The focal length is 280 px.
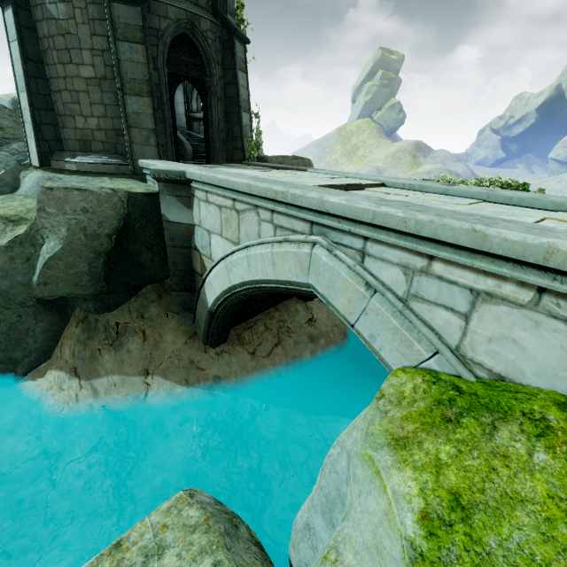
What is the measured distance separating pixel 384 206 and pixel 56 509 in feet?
25.9

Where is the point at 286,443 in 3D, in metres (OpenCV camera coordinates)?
(0.07, 3.84, 6.82)

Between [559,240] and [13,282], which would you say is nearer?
[559,240]

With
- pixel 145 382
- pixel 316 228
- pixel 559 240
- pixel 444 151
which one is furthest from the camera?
pixel 444 151

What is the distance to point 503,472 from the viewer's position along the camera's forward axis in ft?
6.29

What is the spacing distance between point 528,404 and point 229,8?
12.3 m

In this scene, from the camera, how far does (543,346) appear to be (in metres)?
2.17

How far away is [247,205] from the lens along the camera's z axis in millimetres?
4738

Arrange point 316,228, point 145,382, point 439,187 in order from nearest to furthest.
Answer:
1. point 316,228
2. point 439,187
3. point 145,382

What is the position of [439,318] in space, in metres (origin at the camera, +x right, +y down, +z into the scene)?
(1.50, 0.34, 2.72)

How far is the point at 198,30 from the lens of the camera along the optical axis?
8.45 m

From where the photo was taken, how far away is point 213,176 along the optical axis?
5121 millimetres

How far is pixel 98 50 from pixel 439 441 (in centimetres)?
1122

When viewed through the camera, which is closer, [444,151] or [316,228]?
[316,228]

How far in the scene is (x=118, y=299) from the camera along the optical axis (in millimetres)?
7309

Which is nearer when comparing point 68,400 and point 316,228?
point 316,228

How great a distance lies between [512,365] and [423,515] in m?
1.37

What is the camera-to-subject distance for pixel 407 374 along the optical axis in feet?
9.00

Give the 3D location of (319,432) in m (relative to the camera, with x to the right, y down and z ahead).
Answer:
(0.90, 3.76, 7.13)

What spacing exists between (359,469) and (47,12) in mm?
12297

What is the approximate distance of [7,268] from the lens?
6.52 metres

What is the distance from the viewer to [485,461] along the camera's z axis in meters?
1.99

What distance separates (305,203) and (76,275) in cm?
601
